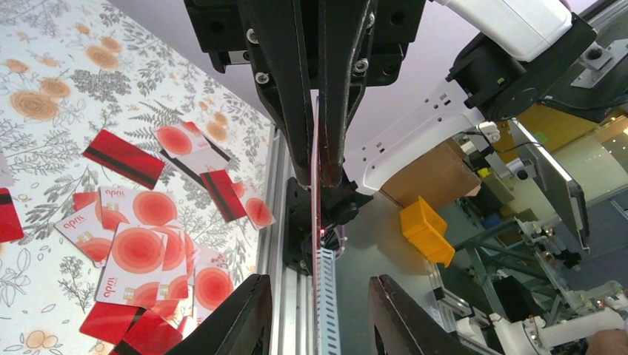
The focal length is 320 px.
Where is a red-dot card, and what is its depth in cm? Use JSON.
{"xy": [132, 274], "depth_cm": 32.8}
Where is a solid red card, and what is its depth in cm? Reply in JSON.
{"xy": [216, 180], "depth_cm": 49.6}
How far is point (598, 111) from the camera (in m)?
0.589
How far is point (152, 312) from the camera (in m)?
0.324
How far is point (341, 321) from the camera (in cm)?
52.0
